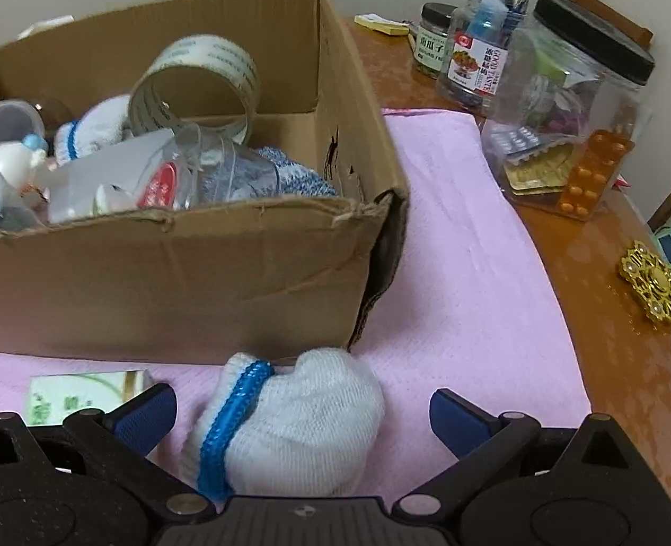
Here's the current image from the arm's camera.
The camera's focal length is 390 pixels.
Q: Find the distance between pixel (510, 417) and the camera. Reply in plain English.
A: The estimated depth of pixel (510, 417) from the camera is 91 millimeters.
Q: Give me the direct distance from pixel (17, 125) to pixel (218, 120). Reply in plain English.
A: Taking depth into account, pixel (17, 125) and pixel (218, 120) are 156 millimeters apart.
Q: Length of the straight line joining pixel (191, 274) and pixel (510, 417)? Reply in plain English.
A: Straight-line distance, pixel (191, 274) to pixel (510, 417): 96 millimeters.
Q: what depth is pixel (191, 274) at
Reply in plain English.
A: The distance between the camera and pixel (191, 274) comes out to 107 millimeters.
